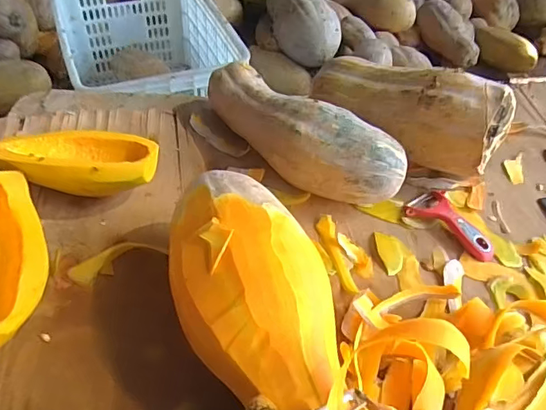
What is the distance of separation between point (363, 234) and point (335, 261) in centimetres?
6.2

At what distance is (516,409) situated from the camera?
0.470m

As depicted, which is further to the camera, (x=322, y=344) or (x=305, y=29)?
(x=305, y=29)

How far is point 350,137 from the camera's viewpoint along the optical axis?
602mm

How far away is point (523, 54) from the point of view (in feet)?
4.867

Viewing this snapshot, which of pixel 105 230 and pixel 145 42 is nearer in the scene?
pixel 105 230

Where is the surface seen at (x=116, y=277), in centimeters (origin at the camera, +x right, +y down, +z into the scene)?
(-18.4, 8.5, 55.8)

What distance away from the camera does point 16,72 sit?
45.13 inches

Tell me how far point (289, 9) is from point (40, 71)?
65.7 cm

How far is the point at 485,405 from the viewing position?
46.5cm

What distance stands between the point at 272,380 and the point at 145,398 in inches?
5.97

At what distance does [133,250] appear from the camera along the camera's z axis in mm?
585

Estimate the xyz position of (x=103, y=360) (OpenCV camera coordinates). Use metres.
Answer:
(-0.175, 0.160, 0.490)

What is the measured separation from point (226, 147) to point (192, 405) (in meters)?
0.381

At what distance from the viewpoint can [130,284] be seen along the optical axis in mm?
554

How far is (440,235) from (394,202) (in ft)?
0.261

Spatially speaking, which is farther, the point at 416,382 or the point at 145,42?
the point at 145,42

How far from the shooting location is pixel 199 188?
1.619 feet

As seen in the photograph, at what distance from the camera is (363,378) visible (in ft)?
1.621

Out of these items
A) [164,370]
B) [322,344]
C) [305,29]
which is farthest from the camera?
[305,29]

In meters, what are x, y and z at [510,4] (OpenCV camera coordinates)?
(0.810, -0.683, 1.640)

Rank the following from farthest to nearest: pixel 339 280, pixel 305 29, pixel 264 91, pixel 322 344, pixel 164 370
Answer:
1. pixel 305 29
2. pixel 264 91
3. pixel 339 280
4. pixel 164 370
5. pixel 322 344

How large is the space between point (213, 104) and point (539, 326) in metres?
0.537
